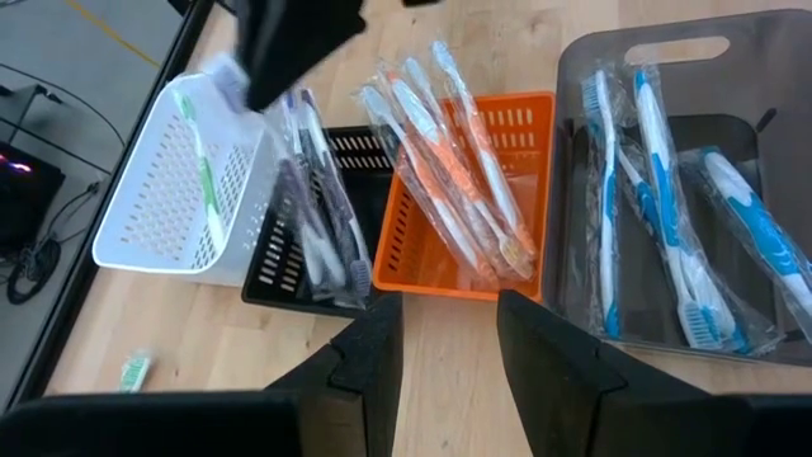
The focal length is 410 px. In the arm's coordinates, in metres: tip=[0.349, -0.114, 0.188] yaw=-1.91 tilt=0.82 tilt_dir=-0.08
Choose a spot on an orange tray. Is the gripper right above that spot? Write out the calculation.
Orange tray: at (414, 241)
Where the gripper would land: (503, 375)
Gap right in the picture: about -0.057 m
Gap up in the picture: about 0.099 m
Picture right, in the arm's axes = (cos(yaw), sin(yaw)) = (cos(-1.91), sin(-1.91)) = (-0.333, -0.943)
Picture up, in the arm's axes = (-sin(yaw), cos(yaw)) = (0.943, -0.333)
Move = gap right * picture right + gap up * picture up = -0.057 * (-0.333, -0.943) + 0.099 * (0.943, -0.333) = (0.112, 0.021) m
New position = tip + move = (0.349, -0.114) + (0.112, 0.021) = (0.461, -0.093) m
Length of the move = sqrt(0.112^2 + 0.021^2) = 0.114 m
Lined up (within 0.02 m)? 0.114 >= 0.02, so no
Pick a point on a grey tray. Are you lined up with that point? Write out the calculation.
Grey tray: at (671, 191)
Where the gripper would land: (503, 375)
Gap right in the picture: about 0.116 m
Gap up in the picture: about 0.100 m
Picture right, in the arm's axes = (cos(yaw), sin(yaw)) = (cos(-1.91), sin(-1.91)) = (-0.333, -0.943)
Picture up, in the arm's axes = (-sin(yaw), cos(yaw)) = (0.943, -0.333)
Move = gap right * picture right + gap up * picture up = 0.116 * (-0.333, -0.943) + 0.100 * (0.943, -0.333) = (0.056, -0.143) m
New position = tip + move = (0.349, -0.114) + (0.056, -0.143) = (0.405, -0.257) m
Length of the move = sqrt(0.056^2 + (-0.143)^2) = 0.154 m
Lined up (within 0.02 m)? 0.154 >= 0.02, so no
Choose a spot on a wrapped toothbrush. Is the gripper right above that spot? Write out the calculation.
Wrapped toothbrush: at (308, 178)
Where the gripper would land: (503, 375)
Gap right in the picture: about -0.138 m
Gap up in the picture: about 0.153 m
Picture right, in the arm's axes = (cos(yaw), sin(yaw)) = (cos(-1.91), sin(-1.91)) = (-0.333, -0.943)
Picture up, in the arm's axes = (-sin(yaw), cos(yaw)) = (0.943, -0.333)
Move = gap right * picture right + gap up * picture up = -0.138 * (-0.333, -0.943) + 0.153 * (0.943, -0.333) = (0.190, 0.079) m
New position = tip + move = (0.349, -0.114) + (0.190, 0.079) = (0.539, -0.035) m
Length of the move = sqrt(0.190^2 + 0.079^2) = 0.206 m
Lined up (within 0.02 m)? 0.206 >= 0.02, so no
